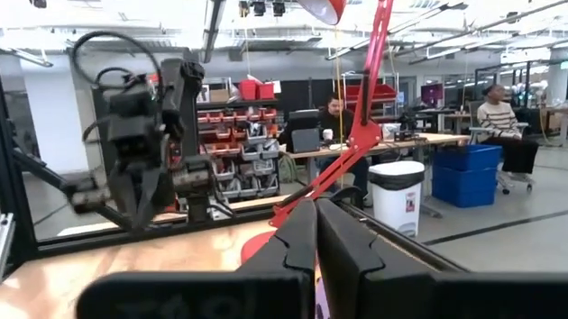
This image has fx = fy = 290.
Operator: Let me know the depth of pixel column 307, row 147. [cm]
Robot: Around 228.3 cm.
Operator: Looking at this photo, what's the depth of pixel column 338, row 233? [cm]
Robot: Around 7.6 cm.
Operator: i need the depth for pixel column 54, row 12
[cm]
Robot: Around 366.2 cm.
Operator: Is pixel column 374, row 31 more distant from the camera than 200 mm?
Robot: Yes.
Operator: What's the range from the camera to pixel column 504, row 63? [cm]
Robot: Around 478.5 cm.
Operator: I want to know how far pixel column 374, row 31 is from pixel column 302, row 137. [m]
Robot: Around 1.813 m.
